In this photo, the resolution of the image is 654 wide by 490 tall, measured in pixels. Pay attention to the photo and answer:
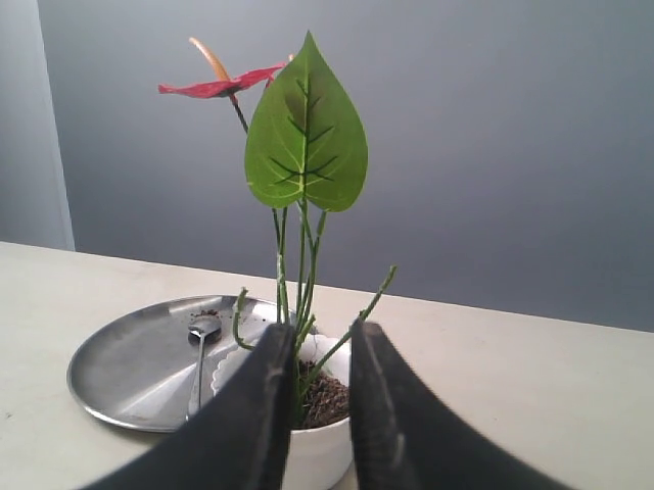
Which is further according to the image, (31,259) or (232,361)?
(31,259)

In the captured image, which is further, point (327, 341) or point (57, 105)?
point (57, 105)

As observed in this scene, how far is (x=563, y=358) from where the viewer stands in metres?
0.548

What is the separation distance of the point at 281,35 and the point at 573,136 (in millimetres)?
510

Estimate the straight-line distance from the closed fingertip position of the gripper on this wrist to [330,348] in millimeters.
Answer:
299

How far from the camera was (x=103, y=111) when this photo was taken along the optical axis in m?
1.074

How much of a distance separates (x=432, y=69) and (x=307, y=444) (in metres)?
0.656

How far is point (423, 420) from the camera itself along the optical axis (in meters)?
0.076

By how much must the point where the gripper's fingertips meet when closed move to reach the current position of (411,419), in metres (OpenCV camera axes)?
(0.013, -0.002, -0.044)

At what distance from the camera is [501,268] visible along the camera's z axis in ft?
2.934

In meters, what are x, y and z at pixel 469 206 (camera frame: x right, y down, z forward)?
(0.249, -0.029, 0.876)

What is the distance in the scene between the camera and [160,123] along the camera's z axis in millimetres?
1035

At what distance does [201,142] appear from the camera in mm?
1018

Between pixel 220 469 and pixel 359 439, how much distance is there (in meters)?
0.045

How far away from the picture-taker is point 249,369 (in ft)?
0.302

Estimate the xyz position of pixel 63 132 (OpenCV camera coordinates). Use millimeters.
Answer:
(-582, -203, 1129)

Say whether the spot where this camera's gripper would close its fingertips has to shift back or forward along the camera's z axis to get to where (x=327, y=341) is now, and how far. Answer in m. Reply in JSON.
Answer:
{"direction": "forward", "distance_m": 0.297}

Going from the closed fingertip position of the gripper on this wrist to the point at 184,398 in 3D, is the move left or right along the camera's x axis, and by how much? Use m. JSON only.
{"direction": "left", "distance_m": 0.131}

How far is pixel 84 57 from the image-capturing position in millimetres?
1040

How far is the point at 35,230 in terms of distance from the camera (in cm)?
128.2

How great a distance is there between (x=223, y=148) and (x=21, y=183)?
59.2 centimetres

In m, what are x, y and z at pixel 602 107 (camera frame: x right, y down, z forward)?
(0.416, -0.175, 0.766)

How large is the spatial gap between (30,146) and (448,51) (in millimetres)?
979

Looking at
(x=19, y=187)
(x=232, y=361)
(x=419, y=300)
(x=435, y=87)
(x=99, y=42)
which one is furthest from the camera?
(x=19, y=187)

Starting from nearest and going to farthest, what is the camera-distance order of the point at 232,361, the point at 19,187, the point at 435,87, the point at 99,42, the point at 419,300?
the point at 232,361
the point at 419,300
the point at 435,87
the point at 99,42
the point at 19,187

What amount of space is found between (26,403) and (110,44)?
766mm

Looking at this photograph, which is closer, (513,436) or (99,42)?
(513,436)
